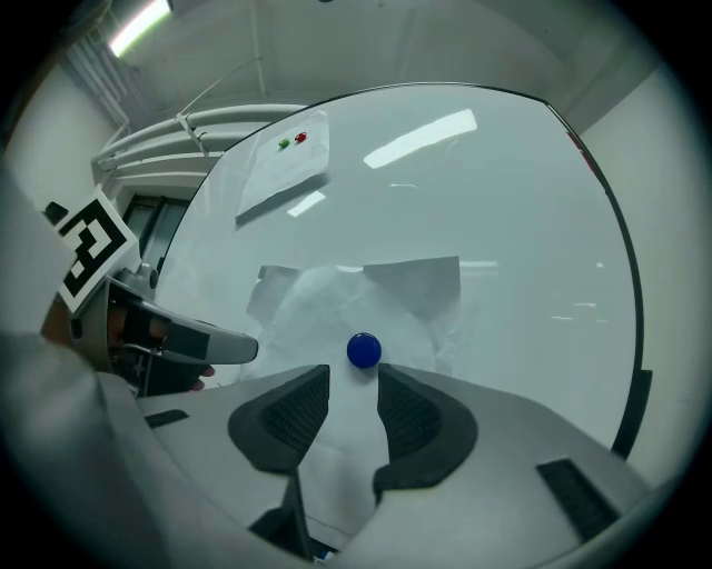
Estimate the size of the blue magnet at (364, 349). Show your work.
True size: about 3.0 cm
Edge pixels: (364, 332), (364, 368)
Apparent size = 368 - 332 = 36 px
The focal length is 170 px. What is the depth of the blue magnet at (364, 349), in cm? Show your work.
Distance = focal length * true size / apparent size = 170 * 3.0 / 36 = 14.2 cm
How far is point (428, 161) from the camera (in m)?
0.17
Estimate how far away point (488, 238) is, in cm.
13.0
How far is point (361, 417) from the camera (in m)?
0.12
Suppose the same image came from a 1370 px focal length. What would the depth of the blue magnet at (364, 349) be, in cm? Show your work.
Distance = focal length * true size / apparent size = 1370 * 3.0 / 36 = 114.2 cm
